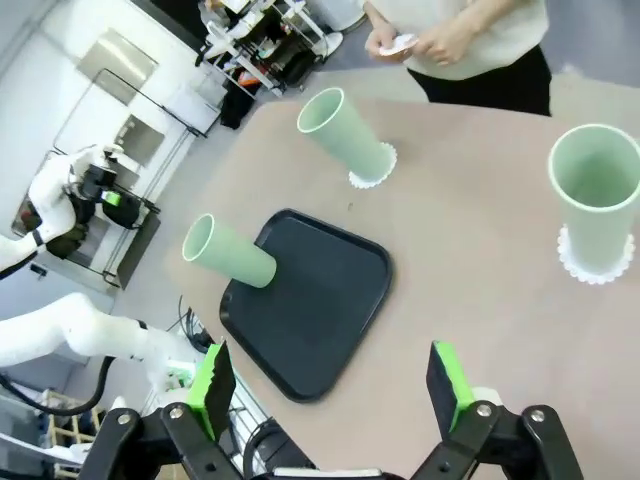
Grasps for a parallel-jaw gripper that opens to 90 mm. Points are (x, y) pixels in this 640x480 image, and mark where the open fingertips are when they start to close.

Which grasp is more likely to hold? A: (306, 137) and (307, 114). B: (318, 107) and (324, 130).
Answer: B

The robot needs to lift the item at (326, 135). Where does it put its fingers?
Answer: [[314, 149], [361, 112]]

